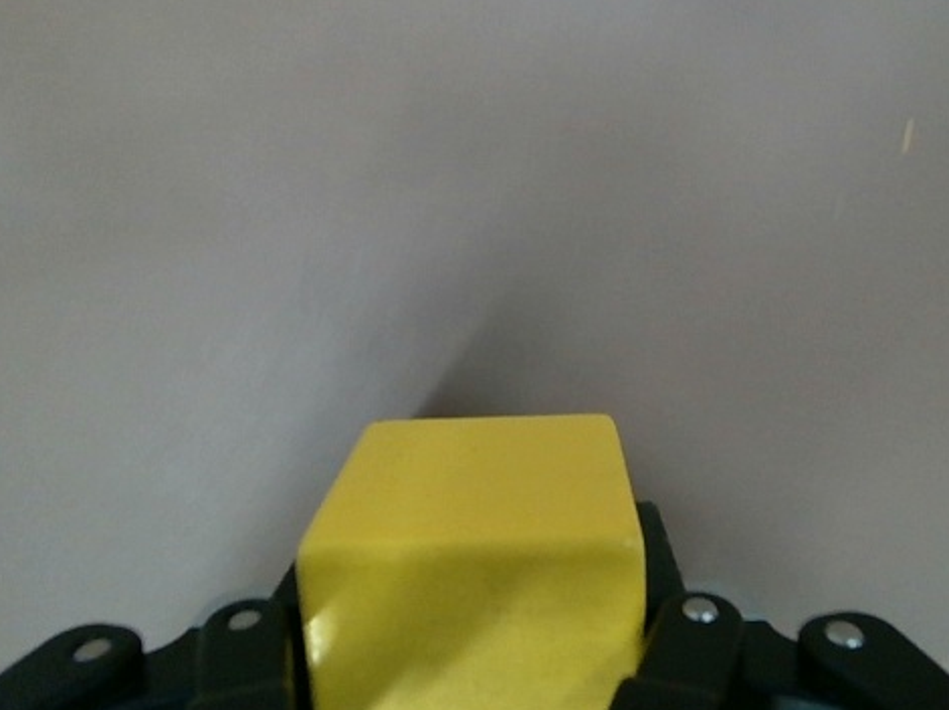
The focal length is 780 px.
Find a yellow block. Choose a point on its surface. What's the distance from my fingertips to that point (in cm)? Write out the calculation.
Where the fingertips would meet: pixel (492, 539), depth: about 16.4 cm
Yellow block: pixel (473, 594), depth: about 11.0 cm
Ahead = object depth - fingertip depth = 11.0 - 16.4 = -5.4 cm
Right of the fingertips: about 0.1 cm
Down from the fingertips: about -1.2 cm
Straight-line distance = sqrt(ahead^2 + right^2 + down^2) = sqrt((-5.4)^2 + 0.1^2 + (-1.2)^2) = 5.5 cm
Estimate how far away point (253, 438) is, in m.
0.43
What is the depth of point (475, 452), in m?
0.14
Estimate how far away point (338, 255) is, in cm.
39.8
